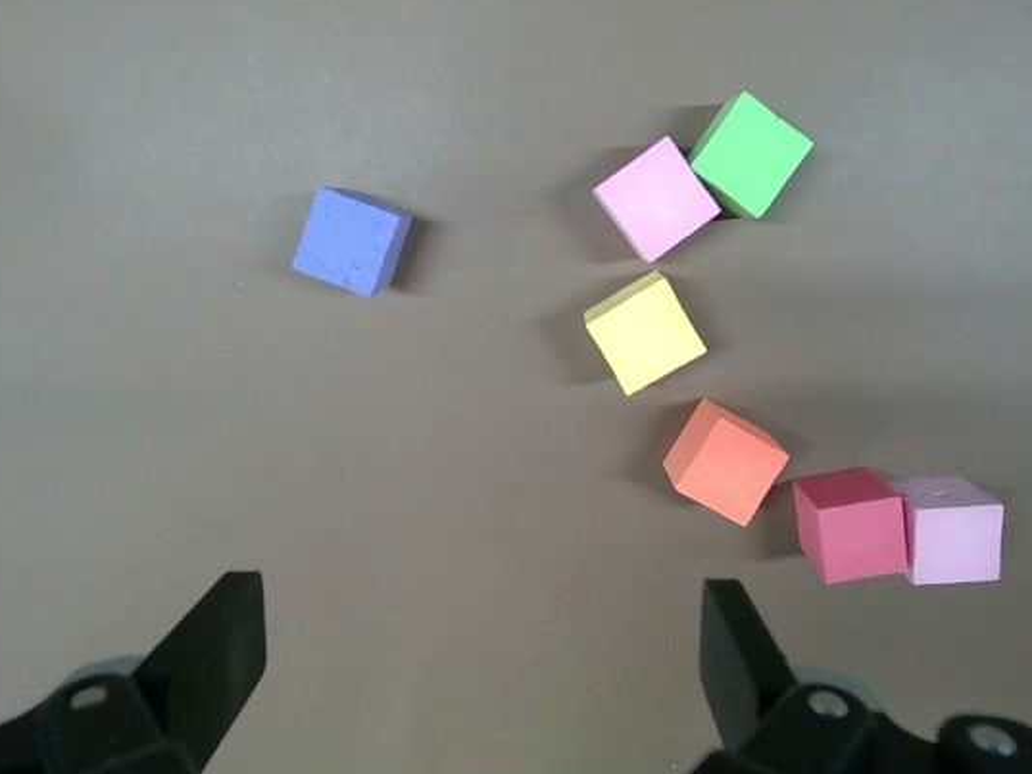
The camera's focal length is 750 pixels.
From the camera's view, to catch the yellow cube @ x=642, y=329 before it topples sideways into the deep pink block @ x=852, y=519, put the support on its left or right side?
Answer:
right
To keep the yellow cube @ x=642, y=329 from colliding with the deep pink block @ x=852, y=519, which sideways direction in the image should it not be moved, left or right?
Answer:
right
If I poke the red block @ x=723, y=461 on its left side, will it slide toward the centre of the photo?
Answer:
no
